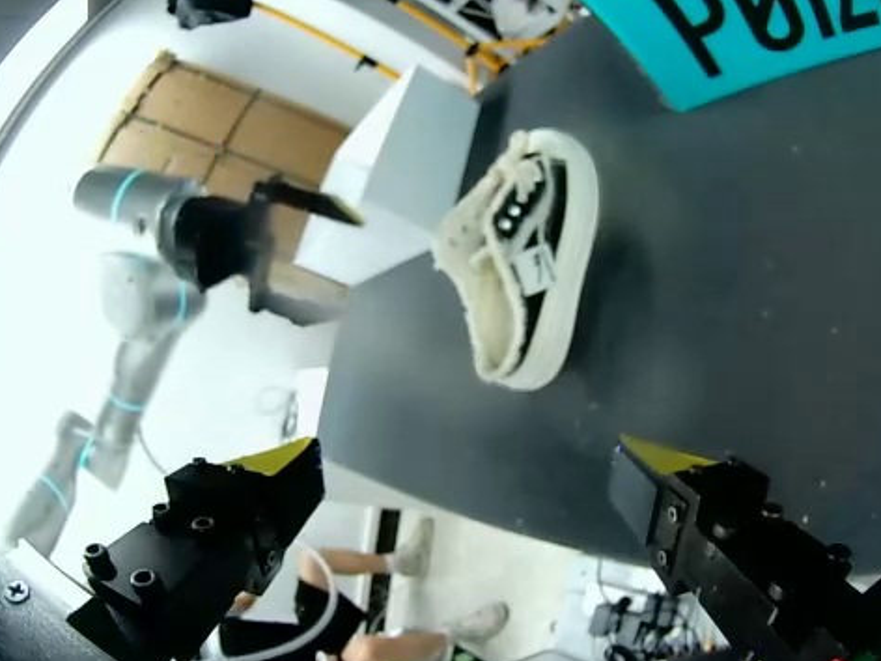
Measure the width of the sneaker at (x=516, y=256) from the image. [centimeters] Digits only.

14.0

